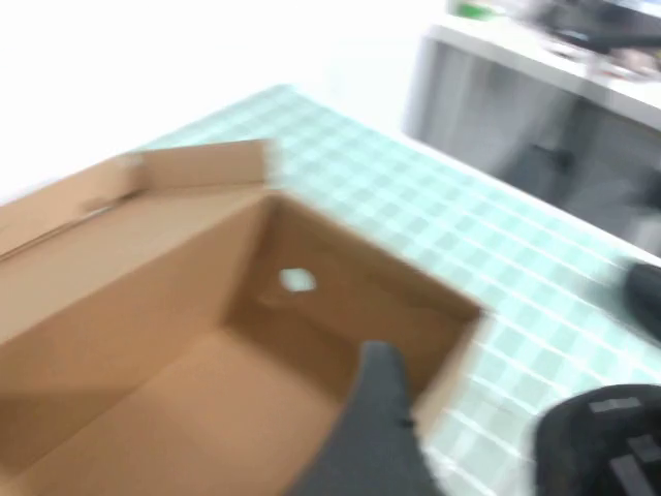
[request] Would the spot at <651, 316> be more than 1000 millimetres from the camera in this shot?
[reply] No.
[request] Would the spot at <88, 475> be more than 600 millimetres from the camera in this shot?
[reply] No.
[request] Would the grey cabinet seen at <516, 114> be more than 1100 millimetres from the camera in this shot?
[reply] Yes.
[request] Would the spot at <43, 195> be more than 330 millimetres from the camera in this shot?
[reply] Yes.
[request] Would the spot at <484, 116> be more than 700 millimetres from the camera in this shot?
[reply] Yes.
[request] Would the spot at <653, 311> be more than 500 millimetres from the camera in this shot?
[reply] Yes.
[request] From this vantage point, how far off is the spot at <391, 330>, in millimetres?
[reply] 526 millimetres.
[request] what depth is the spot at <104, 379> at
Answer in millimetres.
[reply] 468 millimetres.
